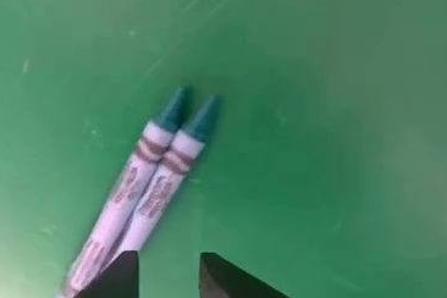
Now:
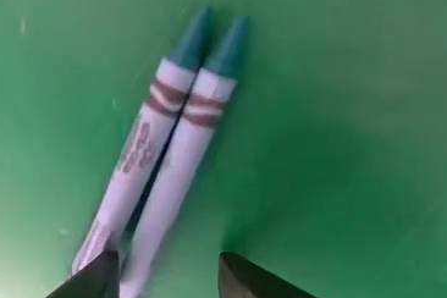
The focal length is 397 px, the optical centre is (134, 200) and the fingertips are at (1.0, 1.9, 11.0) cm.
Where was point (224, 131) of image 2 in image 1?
[193, 176]
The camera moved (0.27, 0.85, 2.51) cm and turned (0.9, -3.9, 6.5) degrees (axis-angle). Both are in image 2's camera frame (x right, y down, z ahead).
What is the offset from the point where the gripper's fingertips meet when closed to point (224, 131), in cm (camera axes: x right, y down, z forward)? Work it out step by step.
Same point in image 1: (193, 176)
Lens distortion: small
Corrected for the turn = (193, 176) rotated by (-0.9, 3.9, -6.5) degrees = (218, 174)
Disparity in y = 174 − 131 = 43 px
Pixels from centre = 174 − 200 = -26 px
Depth = (focal length × move down − pixels from centre × move ahead) / disparity = (397 × 0.85 − (-26) × 2.51) / 43 = (337.45 − (-65.26)) / 43 = 402.71 / 43 = 9.4 cm
Right of the camera = (x − centre x) × depth / focal length = (224 − 134) × 9.4 / 397 = 2.1 cm
Down from the camera = (y − centre y) × depth / focal length = (131 − 200) × 9.4 / 397 = -1.6 cm
From the fingertips = (right, down, depth) − fingertips = (2.1, -1.6, 9.4) − (1.0, 1.9, 11.0) = (1.1, -3.5, -1.6) cm
Between the fingers? no
